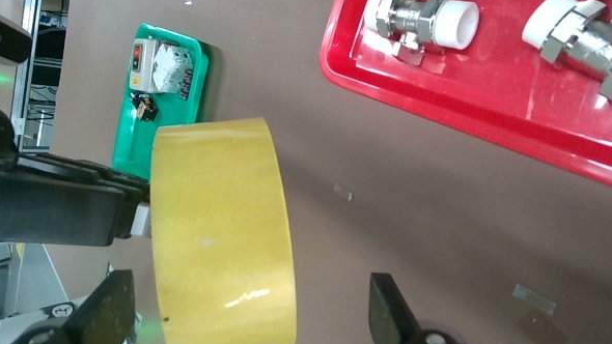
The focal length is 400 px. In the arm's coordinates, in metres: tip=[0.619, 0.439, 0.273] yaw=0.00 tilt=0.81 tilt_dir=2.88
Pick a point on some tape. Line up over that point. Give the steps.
Tape: pixel (223, 239)
Going straight down, the gripper lands at: (276, 276)
Gap right in the picture ≈ -0.016 m
Gap up in the picture ≈ 0.016 m
Picture right, in the arm's axes = (cos(yaw), sin(yaw)) = (cos(0.00), sin(0.00)) = (1.000, 0.000)
Picture up, in the arm's axes = (-sin(yaw), cos(yaw)) = (0.000, 1.000)
Move = gap right × picture right + gap up × picture up = -0.016 × (1.000, 0.000) + 0.016 × (0.000, 1.000) = (-0.016, 0.016) m
Goal = tip + move = (0.619, 0.439) + (-0.016, 0.016) = (0.603, 0.455) m
Length of the move = √((-0.016)² + 0.016²) = 0.023 m
Lined up before moving (within 0.02 m)? 0.023 ≥ 0.02, so no
